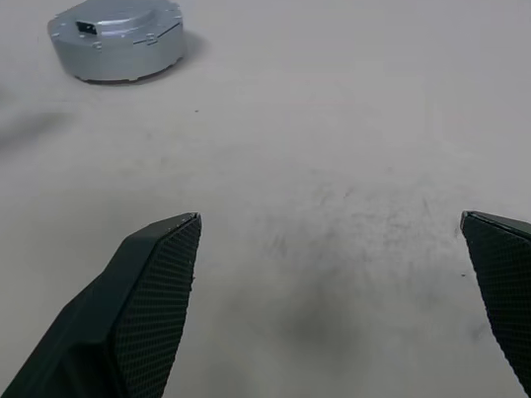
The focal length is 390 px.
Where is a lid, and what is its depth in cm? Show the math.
Position in the image: (117, 32)
Edges: (53, 46), (182, 29)
Apparent span = sqrt((182 - 53)^2 + (46 - 29)^2) = 130 px
True span ≈ 8.5 cm
Depth = focal length * true span / apparent span = 390 * 8.5 / 130 = 25.5 cm
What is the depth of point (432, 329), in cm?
14.3
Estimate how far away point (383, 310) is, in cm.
15.0
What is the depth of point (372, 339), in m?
0.141
